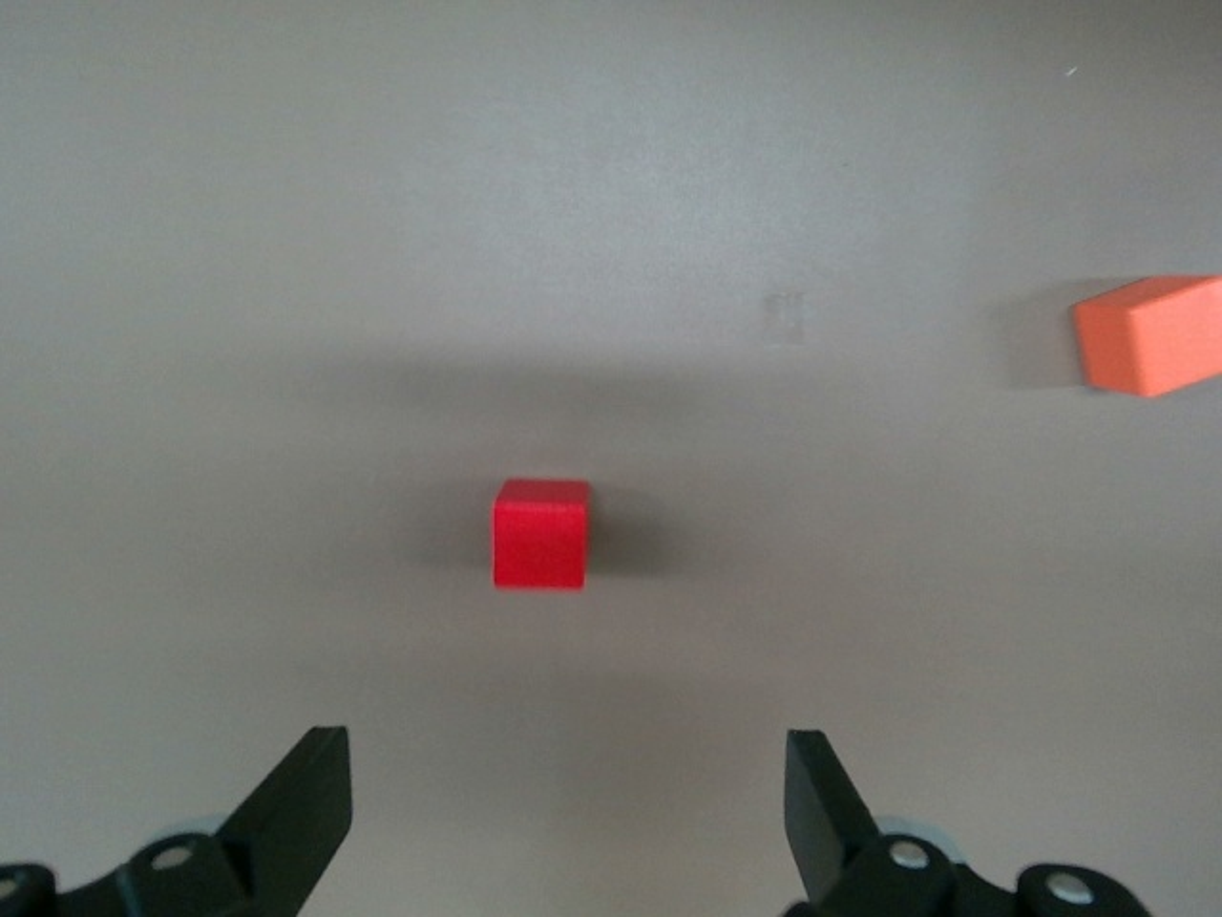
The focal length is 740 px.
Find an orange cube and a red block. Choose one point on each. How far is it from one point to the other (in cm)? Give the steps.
Orange cube: at (1152, 333), depth ≈ 37.3 cm
Red block: at (541, 516), depth ≈ 39.1 cm
Gap in the image plane ≈ 32.6 cm
Depth gap = 39.1 − 37.3 = 1.8 cm
Distance = √(gap in the image plane² + depth gap²) = √(32.6² + 1.8²) = 32.6 cm
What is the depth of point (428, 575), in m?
0.453
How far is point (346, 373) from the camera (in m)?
0.421
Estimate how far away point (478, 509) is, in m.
0.443
